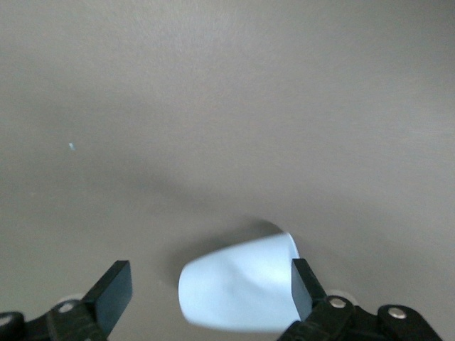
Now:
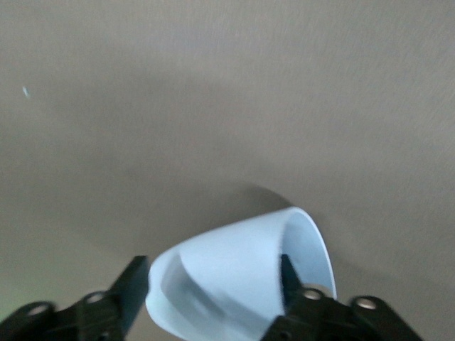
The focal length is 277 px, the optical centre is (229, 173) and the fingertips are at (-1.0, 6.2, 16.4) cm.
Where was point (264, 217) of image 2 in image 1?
[264, 239]
